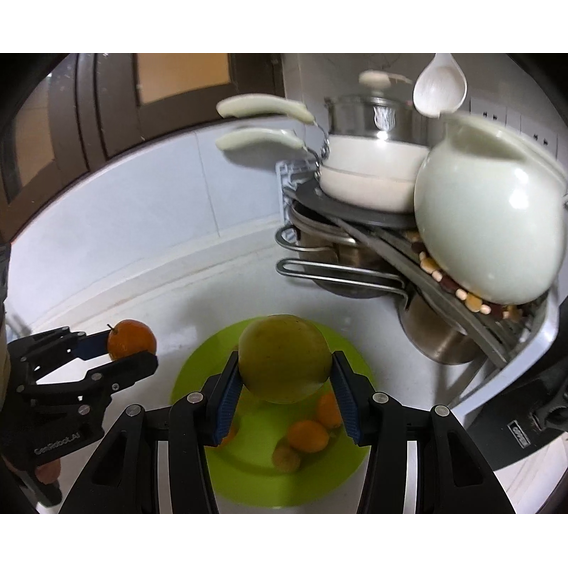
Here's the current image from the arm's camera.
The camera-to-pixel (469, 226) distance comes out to 98 mm.
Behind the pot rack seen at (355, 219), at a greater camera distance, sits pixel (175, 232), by 123 mm.
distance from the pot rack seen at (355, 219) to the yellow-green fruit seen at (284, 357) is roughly 178 mm
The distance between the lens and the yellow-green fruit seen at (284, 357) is 95 mm.
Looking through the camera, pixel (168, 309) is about 326 mm away.
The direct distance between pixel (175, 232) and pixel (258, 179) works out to 173 mm.
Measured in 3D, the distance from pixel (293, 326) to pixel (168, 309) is 299 mm.
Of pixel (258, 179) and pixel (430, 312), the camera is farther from pixel (258, 179).
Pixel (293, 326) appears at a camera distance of 104 mm.
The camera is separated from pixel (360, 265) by 261 mm.
